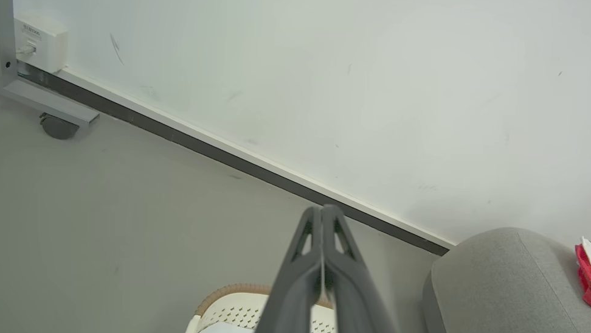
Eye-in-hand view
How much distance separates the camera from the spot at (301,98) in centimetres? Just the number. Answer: 71.6
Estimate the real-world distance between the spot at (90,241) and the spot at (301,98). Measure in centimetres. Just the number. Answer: 51.2
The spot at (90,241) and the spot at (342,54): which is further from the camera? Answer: spot at (342,54)
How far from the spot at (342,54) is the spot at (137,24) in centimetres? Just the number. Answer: 43.6
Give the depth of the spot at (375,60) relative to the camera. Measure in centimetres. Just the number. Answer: 65.1
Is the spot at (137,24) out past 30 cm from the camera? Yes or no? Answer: Yes.
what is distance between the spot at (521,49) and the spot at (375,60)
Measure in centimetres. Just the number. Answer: 30.6
